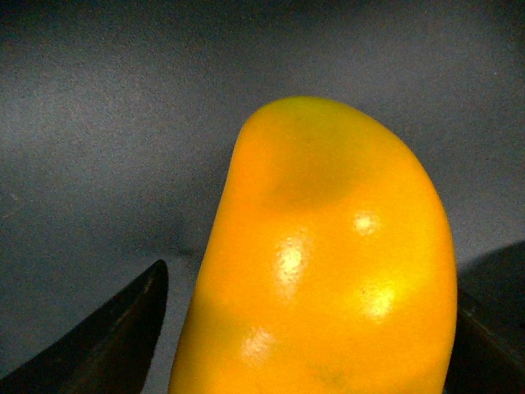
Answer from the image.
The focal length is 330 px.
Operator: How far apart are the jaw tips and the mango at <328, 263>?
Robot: Measured from the fingertips, the mango at <328, 263> is 0.039 m away.
